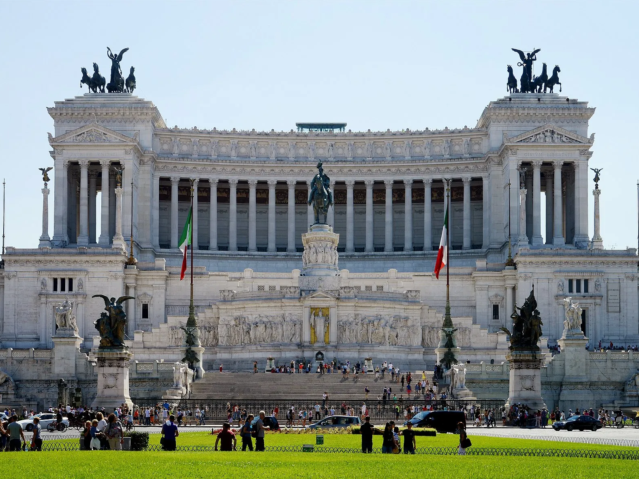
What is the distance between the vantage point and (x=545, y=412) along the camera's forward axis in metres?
63.6

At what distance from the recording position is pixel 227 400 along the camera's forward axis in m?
67.3

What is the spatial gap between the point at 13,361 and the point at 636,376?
129 feet

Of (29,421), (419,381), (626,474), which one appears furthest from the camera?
(419,381)

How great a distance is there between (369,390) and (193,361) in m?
11.5

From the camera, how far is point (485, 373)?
73432 mm

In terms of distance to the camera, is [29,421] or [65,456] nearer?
[65,456]

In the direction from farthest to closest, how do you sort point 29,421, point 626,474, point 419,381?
point 419,381 > point 29,421 > point 626,474

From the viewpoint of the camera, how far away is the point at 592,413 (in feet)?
226

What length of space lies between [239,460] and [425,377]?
4261cm

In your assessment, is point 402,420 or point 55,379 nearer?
point 402,420

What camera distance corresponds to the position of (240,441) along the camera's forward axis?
48.4 metres

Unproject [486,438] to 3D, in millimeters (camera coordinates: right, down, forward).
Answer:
(6934, 8260, 50059)

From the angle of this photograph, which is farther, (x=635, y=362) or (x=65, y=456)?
(x=635, y=362)

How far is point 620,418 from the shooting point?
68054 mm

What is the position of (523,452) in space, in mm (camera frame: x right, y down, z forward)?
(6676, 6968, 39497)

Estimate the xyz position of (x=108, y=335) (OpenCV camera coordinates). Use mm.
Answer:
(-10790, 4939, 61880)

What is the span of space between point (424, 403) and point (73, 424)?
61.2ft

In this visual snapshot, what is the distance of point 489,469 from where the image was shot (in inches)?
1318

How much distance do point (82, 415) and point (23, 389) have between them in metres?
19.5

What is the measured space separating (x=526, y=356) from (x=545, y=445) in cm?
1910

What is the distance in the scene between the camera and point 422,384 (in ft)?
240

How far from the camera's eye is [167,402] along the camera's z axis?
215ft
